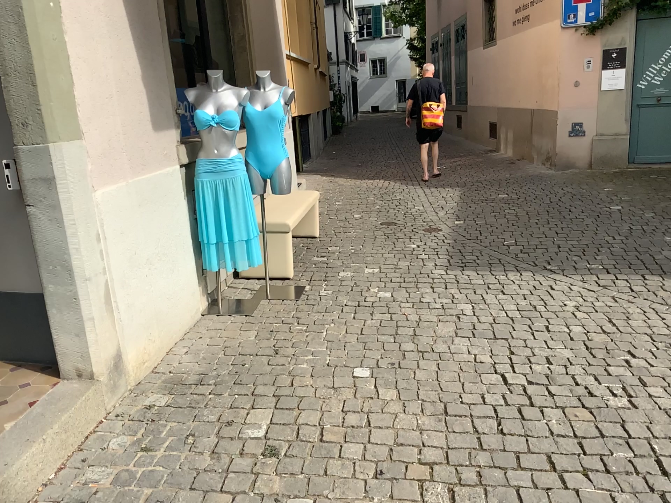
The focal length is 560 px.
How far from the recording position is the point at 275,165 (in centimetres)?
382

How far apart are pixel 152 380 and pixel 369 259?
241 cm

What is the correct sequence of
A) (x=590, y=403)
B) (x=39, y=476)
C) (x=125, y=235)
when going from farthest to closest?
(x=125, y=235)
(x=590, y=403)
(x=39, y=476)

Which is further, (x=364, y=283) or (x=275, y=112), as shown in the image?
(x=364, y=283)

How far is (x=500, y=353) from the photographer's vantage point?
10.1ft

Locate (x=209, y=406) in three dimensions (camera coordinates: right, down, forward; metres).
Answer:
(-0.57, 0.73, 2.64)

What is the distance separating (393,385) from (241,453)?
2.80ft

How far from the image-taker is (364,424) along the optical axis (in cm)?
246

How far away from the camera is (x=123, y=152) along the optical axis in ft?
9.30

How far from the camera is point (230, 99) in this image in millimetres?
3561

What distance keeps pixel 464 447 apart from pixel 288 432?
740 mm

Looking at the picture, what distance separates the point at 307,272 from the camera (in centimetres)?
461

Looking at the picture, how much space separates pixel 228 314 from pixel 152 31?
179 centimetres

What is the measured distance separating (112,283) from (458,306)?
221 cm

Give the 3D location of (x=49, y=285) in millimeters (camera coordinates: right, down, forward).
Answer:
(-1280, 155, 2553)

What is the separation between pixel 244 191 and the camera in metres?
3.59

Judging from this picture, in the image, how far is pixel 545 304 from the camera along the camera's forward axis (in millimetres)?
3787

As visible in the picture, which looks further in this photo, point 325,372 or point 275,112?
point 275,112

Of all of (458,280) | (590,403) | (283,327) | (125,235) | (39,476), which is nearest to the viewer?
(39,476)

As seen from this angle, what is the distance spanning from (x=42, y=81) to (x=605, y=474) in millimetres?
2741

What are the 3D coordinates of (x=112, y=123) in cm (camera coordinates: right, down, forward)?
(-107, -63, 275)

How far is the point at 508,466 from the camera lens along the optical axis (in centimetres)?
217

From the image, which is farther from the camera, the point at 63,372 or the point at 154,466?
the point at 63,372
